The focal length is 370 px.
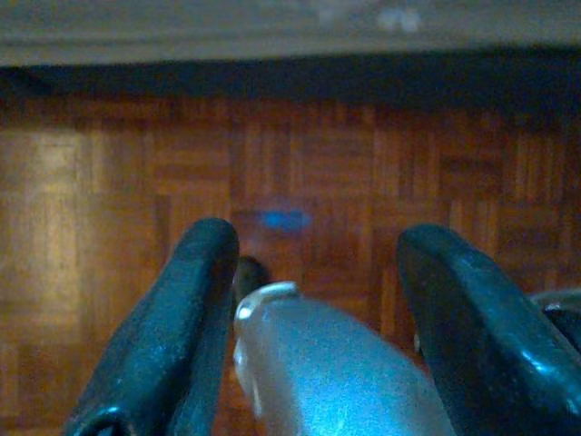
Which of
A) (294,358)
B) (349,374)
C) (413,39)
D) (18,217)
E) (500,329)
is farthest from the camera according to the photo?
(18,217)

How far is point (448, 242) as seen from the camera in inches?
3.33

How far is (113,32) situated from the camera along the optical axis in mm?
340

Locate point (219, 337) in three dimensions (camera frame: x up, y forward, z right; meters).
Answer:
(-0.024, 0.075, -0.015)

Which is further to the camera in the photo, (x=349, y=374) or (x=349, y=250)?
(x=349, y=250)

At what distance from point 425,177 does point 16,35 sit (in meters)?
0.61

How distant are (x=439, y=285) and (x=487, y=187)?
2.278 feet

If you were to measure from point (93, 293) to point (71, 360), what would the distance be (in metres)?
0.12

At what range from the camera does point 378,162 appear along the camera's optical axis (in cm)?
66.3

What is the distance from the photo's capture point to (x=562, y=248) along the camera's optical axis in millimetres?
703

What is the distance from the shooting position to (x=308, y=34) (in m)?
0.36

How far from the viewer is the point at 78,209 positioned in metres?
0.62

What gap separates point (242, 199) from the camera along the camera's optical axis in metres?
0.64

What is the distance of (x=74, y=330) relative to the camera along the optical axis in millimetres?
630

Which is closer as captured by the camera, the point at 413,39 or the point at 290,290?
the point at 290,290

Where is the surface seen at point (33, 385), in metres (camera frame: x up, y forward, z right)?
(-0.289, 0.634, -0.455)

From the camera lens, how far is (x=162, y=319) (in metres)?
0.06

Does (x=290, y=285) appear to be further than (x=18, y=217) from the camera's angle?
No

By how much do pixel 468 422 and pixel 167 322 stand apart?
0.06 meters

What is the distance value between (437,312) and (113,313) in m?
0.67

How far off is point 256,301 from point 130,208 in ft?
1.44

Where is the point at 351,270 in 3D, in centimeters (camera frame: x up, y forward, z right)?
(-9.2, 67.2, 10.9)

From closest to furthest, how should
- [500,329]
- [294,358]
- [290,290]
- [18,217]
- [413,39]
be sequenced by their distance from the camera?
[500,329]
[294,358]
[290,290]
[413,39]
[18,217]
